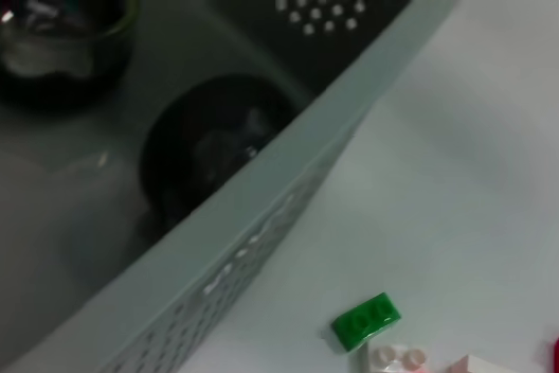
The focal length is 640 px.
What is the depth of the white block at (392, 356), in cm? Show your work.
Physical size ≈ 2.9 cm
Edge pixels: (365, 355), (426, 358)
Size in the image = sqrt((426 - 365)^2 + (358 - 355)^2) = 61 px
Distance = focal length * physical size / size in the image = 640 * 2.9 / 61 = 30.4 cm
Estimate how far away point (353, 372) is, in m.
0.30
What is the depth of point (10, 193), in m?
0.28
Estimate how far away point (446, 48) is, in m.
0.44
